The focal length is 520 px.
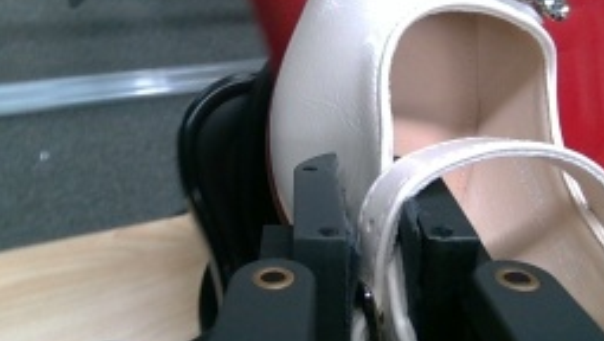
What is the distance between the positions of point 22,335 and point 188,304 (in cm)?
15.2

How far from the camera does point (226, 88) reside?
0.381 metres

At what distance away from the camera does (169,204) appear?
126.9 centimetres

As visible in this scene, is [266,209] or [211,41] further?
[211,41]

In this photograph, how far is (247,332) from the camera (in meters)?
0.063

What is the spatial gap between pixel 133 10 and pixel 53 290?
4.001 ft

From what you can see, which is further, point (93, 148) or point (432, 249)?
point (93, 148)

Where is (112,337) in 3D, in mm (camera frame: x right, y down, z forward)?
(-181, 160, 488)

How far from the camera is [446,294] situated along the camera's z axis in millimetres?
82

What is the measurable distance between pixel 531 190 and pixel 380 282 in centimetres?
8.8

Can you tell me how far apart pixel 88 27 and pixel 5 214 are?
590mm

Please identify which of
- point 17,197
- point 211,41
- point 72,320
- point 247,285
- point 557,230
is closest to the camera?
point 247,285

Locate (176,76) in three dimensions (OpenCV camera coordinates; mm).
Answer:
(-350, -260, 1456)

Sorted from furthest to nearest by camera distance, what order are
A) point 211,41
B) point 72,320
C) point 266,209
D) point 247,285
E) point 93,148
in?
point 211,41 → point 93,148 → point 72,320 → point 266,209 → point 247,285

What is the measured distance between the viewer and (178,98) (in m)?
1.425

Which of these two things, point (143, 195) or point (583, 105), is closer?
point (583, 105)

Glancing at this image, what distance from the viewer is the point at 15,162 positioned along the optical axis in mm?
1212

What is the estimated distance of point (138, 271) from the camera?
1.724ft

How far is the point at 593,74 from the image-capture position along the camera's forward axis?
280 millimetres

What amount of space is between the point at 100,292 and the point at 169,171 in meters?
0.826

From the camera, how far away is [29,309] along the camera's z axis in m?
0.481

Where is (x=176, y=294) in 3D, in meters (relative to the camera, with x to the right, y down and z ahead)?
(-0.128, 0.128, 0.523)

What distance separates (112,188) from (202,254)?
2.562 ft
